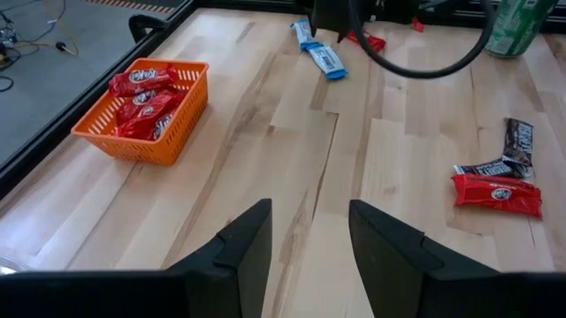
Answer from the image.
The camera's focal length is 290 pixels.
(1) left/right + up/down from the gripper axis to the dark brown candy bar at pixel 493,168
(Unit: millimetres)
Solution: right by 221, then down by 59
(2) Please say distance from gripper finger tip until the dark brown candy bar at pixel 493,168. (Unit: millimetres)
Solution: 303
